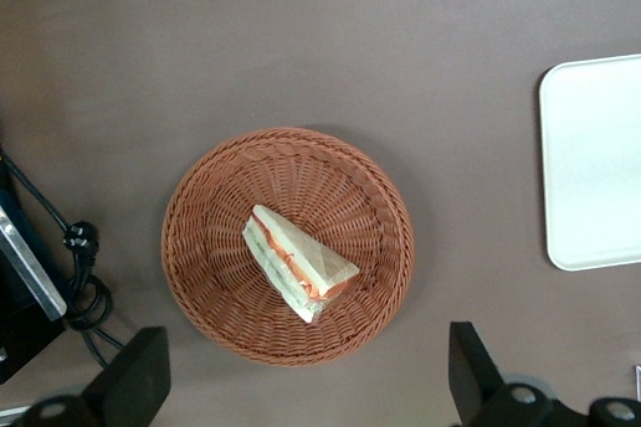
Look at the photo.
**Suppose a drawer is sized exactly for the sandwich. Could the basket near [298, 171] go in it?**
No

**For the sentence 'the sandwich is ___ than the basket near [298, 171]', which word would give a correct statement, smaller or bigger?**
Smaller

